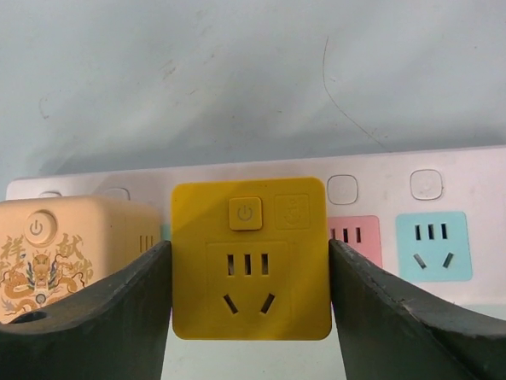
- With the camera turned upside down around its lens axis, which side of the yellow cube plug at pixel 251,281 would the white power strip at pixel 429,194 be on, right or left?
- left
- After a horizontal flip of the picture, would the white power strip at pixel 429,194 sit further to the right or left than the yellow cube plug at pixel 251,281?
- left
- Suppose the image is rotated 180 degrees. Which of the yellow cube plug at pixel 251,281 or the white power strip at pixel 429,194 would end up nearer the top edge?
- the yellow cube plug
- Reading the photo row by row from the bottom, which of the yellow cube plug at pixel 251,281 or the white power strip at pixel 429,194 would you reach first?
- the yellow cube plug
